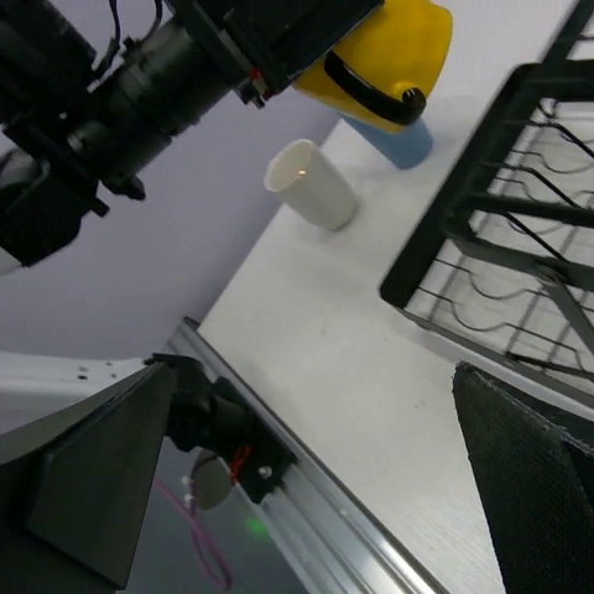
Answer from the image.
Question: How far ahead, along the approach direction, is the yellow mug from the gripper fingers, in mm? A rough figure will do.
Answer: 216 millimeters

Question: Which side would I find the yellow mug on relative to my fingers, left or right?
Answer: right

